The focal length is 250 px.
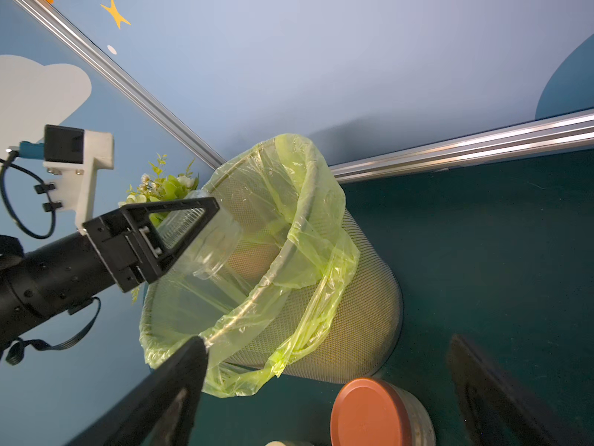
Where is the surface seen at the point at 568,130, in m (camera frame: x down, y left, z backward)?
(-0.118, -0.373, -0.300)

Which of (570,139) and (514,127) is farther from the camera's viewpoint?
(514,127)

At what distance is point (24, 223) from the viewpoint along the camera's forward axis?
569 mm

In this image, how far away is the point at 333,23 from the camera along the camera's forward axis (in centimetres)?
34.8

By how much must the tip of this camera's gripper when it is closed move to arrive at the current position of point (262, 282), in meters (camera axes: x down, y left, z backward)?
(-0.003, 0.036, -0.104)

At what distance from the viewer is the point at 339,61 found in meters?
0.395

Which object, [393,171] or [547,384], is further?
[393,171]

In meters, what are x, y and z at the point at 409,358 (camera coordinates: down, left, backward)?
(0.183, -0.167, -0.360)

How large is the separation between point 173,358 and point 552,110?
50.4 centimetres

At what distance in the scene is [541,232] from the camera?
319mm

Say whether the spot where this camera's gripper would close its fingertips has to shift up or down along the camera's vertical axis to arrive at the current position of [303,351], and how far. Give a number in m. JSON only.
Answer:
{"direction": "down", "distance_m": 0.066}

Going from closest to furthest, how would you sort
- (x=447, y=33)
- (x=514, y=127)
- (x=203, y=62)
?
(x=447, y=33), (x=514, y=127), (x=203, y=62)

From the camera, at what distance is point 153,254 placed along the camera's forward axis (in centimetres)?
22.8

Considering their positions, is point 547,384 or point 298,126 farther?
point 298,126

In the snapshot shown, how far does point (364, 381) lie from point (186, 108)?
0.702m

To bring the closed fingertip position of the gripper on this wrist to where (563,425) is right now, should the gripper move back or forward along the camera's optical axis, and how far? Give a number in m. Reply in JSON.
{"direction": "back", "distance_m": 0.043}

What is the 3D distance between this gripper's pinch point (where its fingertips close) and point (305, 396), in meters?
0.403

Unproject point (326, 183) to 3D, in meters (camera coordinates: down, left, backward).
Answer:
(-0.038, -0.030, -0.245)

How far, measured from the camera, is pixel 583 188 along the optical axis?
1.011 ft

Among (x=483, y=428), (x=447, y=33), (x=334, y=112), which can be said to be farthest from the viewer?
(x=334, y=112)

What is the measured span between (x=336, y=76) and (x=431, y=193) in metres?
0.272

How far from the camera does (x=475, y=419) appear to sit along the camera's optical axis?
0.079 m

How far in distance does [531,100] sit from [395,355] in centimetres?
39.9

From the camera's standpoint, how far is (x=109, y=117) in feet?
2.140

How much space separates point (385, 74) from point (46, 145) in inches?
16.30

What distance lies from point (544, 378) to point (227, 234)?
0.382 m

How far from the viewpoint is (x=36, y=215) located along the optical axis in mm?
579
